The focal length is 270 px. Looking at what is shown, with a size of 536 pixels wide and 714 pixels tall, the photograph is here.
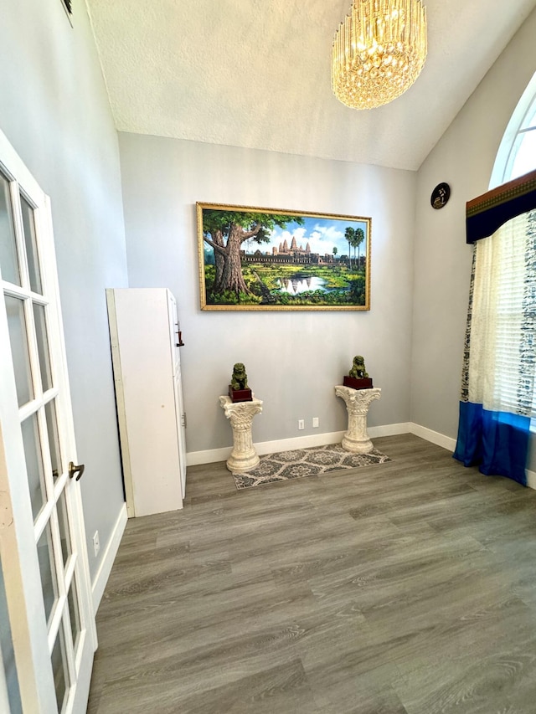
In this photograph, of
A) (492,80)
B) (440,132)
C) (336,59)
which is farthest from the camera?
(440,132)

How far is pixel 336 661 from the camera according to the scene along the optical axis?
45.6 inches

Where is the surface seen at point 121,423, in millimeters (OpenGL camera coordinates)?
(-1083, -494, -2023)

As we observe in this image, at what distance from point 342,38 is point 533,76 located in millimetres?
1797

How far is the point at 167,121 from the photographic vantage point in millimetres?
2430

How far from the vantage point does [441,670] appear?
3.68 ft

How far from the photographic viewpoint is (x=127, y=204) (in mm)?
2494

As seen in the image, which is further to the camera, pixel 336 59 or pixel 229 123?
pixel 229 123

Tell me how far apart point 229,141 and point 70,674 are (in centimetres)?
358

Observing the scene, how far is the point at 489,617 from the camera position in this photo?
132 centimetres

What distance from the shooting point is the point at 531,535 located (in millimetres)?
1815

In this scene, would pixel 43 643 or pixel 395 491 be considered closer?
pixel 43 643

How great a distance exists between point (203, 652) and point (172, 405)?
136cm

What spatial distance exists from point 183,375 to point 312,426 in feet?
5.15

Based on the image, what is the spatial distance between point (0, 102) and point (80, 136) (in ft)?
2.83

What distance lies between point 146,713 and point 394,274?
382 centimetres

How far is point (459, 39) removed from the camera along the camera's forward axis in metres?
2.24

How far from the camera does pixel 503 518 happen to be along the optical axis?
1.97 meters

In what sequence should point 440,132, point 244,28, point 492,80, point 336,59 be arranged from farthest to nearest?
point 440,132, point 492,80, point 244,28, point 336,59

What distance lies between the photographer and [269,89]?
236 centimetres

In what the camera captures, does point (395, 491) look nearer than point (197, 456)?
Yes

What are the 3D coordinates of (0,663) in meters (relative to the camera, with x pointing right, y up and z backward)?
(-0.54, -0.61, -0.55)

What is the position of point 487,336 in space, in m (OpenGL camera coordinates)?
(2.02, 0.19, -2.54)
